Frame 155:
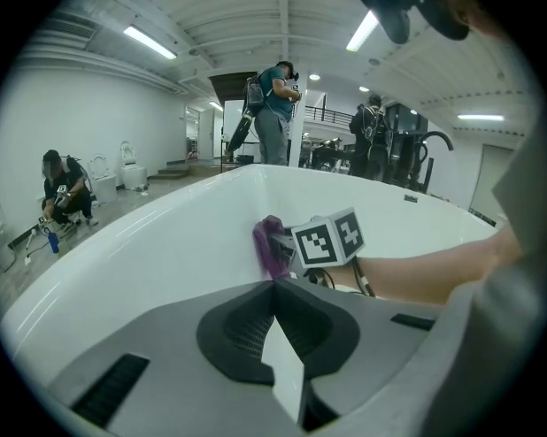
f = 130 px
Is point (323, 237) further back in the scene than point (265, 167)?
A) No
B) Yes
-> A
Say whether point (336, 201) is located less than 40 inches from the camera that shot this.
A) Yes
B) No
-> A
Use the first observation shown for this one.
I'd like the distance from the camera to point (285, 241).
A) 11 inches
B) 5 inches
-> A
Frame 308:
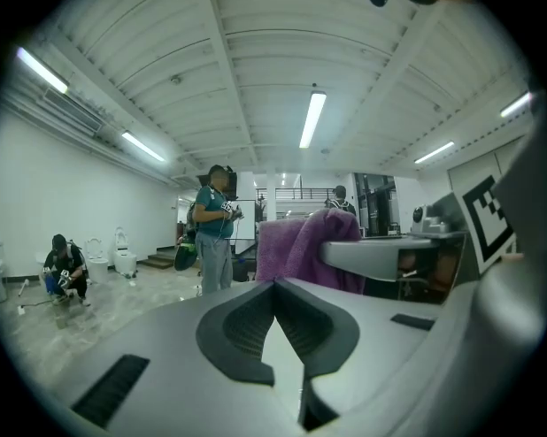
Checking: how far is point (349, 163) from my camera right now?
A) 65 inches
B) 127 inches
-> B
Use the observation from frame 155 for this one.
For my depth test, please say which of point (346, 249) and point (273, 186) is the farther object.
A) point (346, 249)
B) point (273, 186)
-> B
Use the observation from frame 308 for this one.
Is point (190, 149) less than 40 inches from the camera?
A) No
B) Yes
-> A
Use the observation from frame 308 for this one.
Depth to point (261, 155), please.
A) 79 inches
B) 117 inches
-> B
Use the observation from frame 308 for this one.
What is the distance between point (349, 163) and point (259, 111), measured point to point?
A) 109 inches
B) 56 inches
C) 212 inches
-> A
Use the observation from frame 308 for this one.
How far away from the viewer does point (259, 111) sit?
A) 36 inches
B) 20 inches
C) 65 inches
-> C
